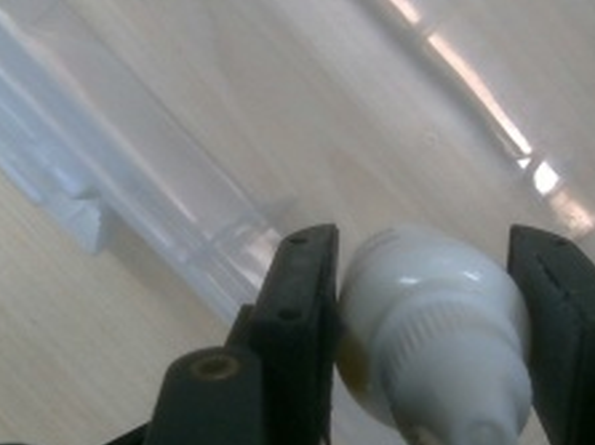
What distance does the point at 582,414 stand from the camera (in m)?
0.071

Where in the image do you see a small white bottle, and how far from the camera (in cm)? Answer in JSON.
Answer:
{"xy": [438, 345], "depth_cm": 7.3}

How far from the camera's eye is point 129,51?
24.2cm

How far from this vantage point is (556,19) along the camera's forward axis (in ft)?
0.726

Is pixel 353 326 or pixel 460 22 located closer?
pixel 353 326

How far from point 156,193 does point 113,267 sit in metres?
0.036

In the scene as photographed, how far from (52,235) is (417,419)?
21.6 cm

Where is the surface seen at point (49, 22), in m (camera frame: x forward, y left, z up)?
(0.245, 0.098, 0.080)

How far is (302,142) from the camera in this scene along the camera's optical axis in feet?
0.779

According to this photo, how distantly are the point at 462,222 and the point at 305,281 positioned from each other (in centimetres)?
16.2

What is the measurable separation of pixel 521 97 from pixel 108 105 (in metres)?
0.167

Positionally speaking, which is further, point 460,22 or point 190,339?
point 190,339

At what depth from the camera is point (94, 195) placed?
149 mm

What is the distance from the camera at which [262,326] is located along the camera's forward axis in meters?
0.075

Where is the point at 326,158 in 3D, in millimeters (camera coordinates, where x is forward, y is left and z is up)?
(237, -13, 26)

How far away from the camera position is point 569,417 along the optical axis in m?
0.073

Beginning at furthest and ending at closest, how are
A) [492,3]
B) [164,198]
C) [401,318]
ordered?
[164,198]
[492,3]
[401,318]

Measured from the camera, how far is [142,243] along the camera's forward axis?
0.815ft
